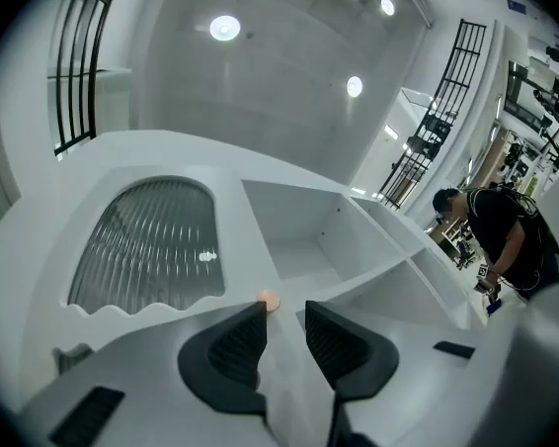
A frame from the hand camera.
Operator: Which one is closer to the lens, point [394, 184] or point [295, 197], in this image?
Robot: point [295, 197]
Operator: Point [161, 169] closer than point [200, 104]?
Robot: yes
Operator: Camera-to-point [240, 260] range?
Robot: 16.5 centimetres
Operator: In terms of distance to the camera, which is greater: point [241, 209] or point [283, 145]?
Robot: point [283, 145]
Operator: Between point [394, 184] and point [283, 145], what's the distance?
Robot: 355.5 centimetres
